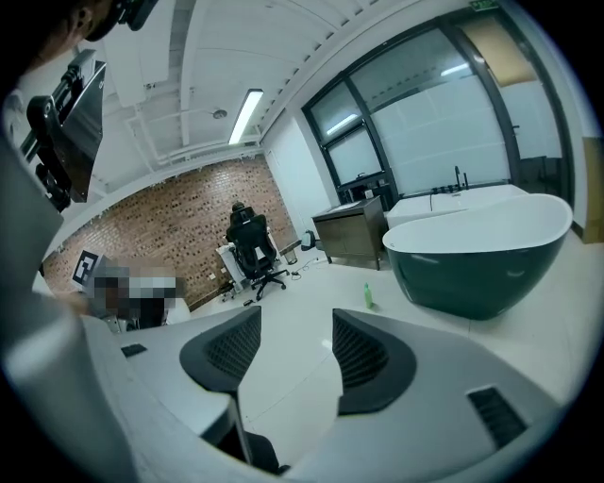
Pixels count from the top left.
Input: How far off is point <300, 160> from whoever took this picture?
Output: 91.4in or so.
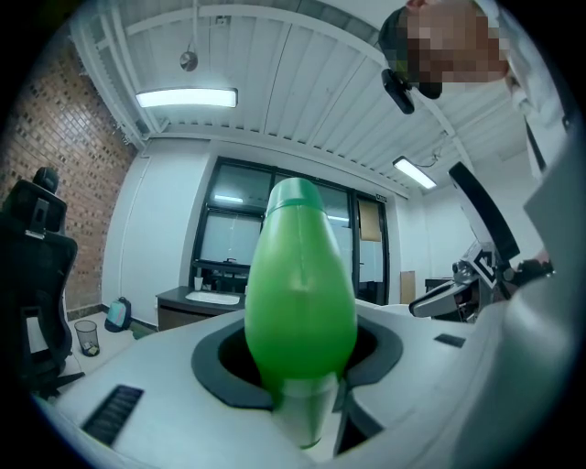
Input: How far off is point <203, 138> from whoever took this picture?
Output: 61.0in or so.
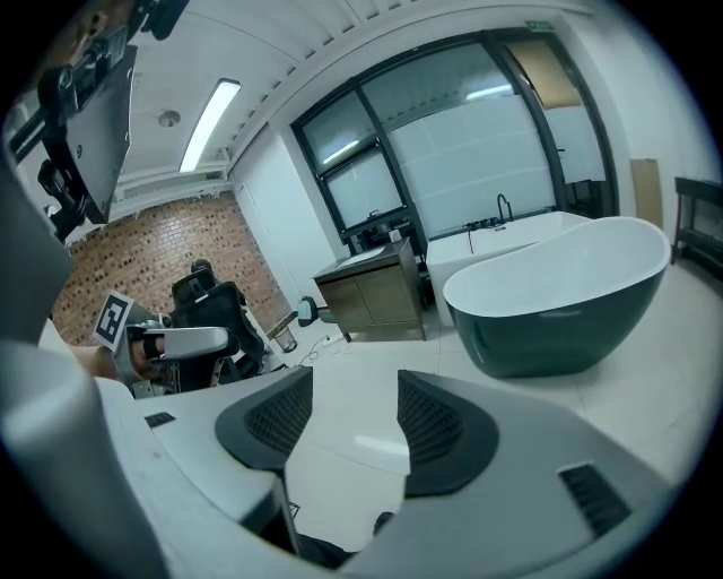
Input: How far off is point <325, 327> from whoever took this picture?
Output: 84.4in or so.
